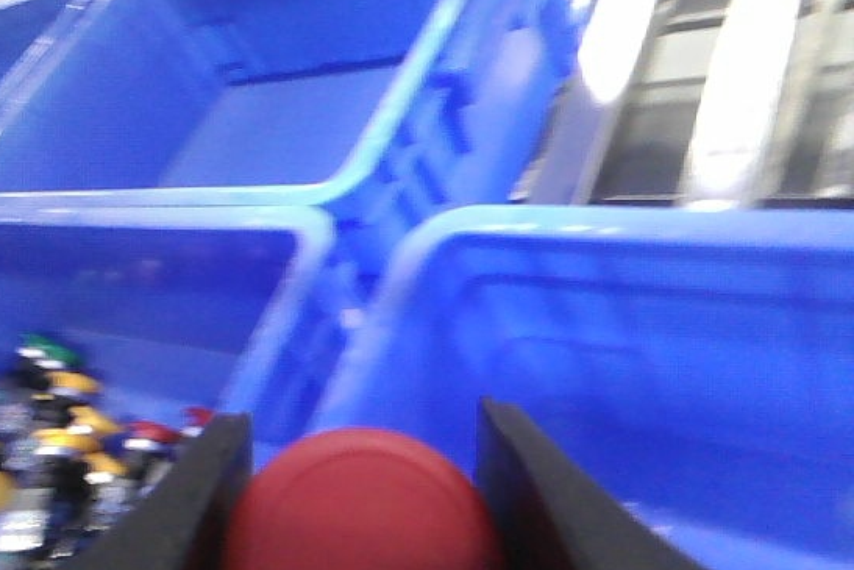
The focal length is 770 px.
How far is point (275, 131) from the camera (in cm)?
74.0
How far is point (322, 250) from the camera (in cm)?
36.4
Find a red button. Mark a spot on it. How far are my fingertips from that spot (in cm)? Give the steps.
Where the fingertips would meet: at (368, 468), depth ≈ 11.7 cm
Red button: at (369, 542), depth ≈ 9.6 cm
Forward = object depth - fingertip depth = 9.6 - 11.7 = -2.1 cm
Right of the fingertips ≈ 0.0 cm
Down from the fingertips ≈ 0.4 cm
Straight-line distance = sqrt(forward^2 + right^2 + down^2) = sqrt((-2.1)^2 + 0.0^2 + 0.4^2) = 2.1 cm
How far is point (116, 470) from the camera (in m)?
0.52
